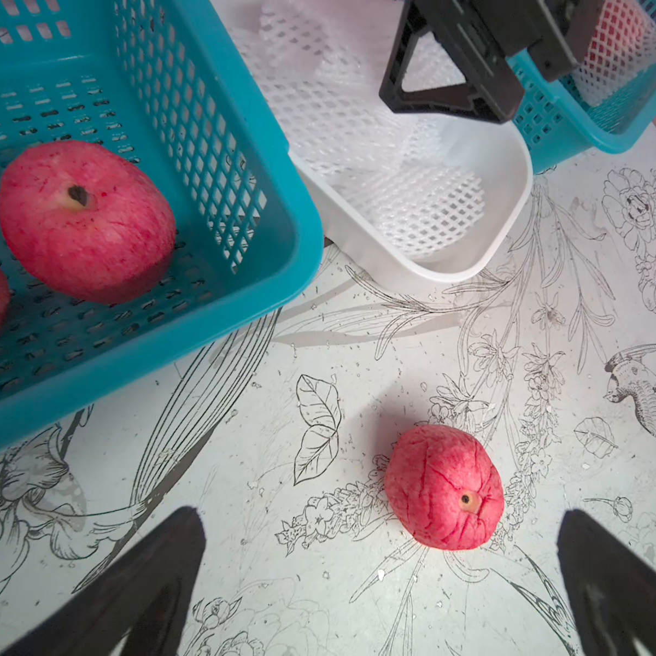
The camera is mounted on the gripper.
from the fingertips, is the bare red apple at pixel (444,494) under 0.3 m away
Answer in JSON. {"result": true}
